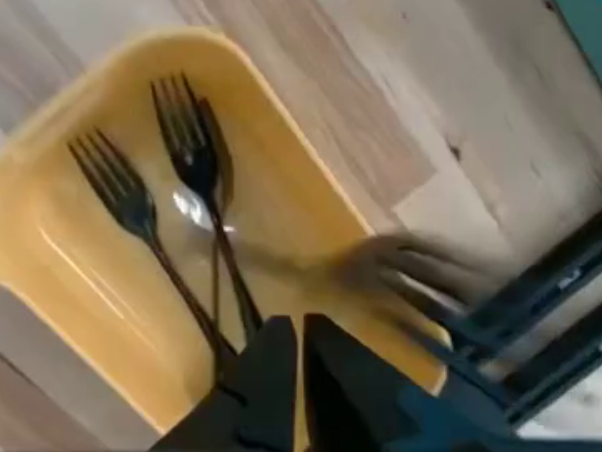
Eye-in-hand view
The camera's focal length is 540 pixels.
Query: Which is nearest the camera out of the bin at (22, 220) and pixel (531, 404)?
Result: It's the bin at (22, 220).
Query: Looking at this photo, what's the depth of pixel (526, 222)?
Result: Estimated at 0.340 meters.
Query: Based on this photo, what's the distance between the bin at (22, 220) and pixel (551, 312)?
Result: Roughly 0.310 meters.
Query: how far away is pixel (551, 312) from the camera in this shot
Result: 0.342 meters from the camera.
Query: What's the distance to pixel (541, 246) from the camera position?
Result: About 0.346 meters.
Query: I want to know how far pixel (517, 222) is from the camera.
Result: Its depth is about 0.338 meters.
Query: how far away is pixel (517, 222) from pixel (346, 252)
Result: ~0.108 meters
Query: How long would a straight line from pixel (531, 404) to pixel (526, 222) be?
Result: About 0.113 meters.
